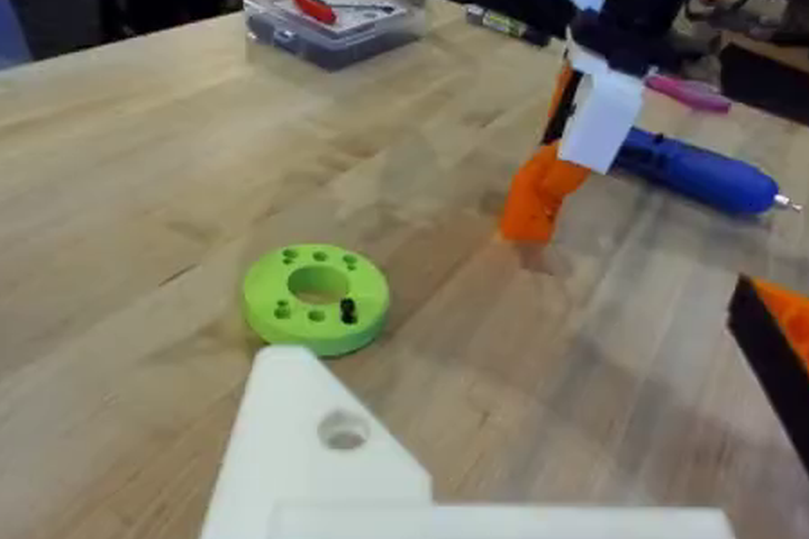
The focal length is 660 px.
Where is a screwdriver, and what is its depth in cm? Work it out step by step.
Location: (703, 175)
Opposite edges: (702, 200), (718, 154)
Size in pixels = sqrt((718 - 702)^2 + (200 - 154)^2) = 49 px
Actual size: about 4.4 cm
Depth = focal length * actual size / size in pixels = 660 * 4.4 / 49 = 59.3 cm
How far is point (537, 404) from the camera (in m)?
0.387
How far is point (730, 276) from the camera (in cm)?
53.8
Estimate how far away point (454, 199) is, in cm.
55.4
